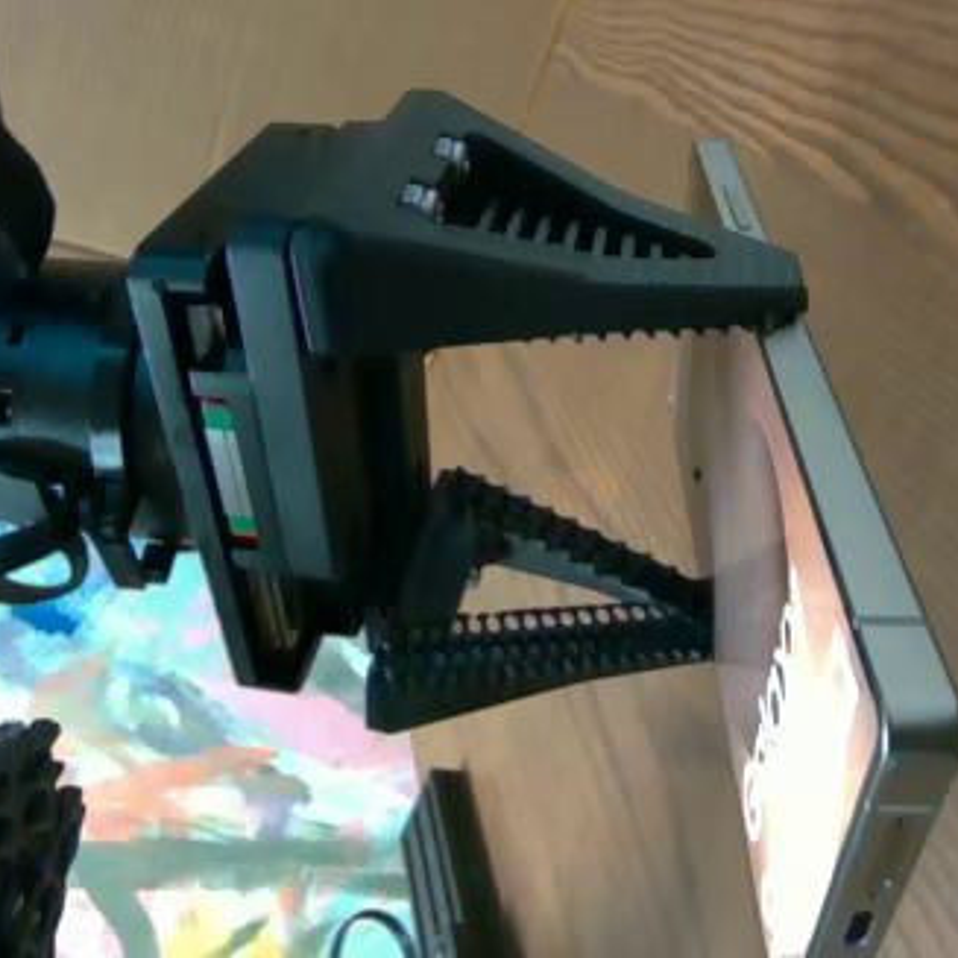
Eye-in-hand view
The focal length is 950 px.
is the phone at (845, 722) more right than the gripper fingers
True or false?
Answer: true
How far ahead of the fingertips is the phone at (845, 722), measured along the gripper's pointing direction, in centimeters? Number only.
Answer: 0.7
